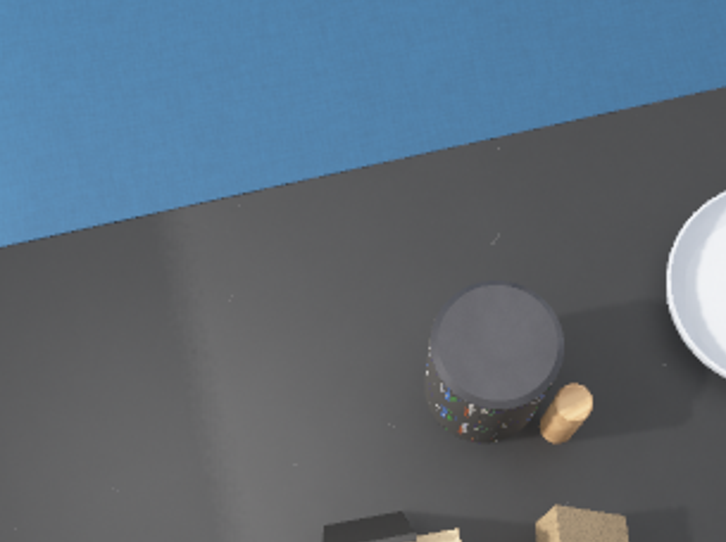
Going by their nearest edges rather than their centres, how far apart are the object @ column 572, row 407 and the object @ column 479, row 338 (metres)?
0.005 m
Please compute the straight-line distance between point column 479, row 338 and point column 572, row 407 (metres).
0.072 m
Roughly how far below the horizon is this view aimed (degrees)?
71°
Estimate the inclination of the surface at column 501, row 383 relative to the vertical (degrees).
90°
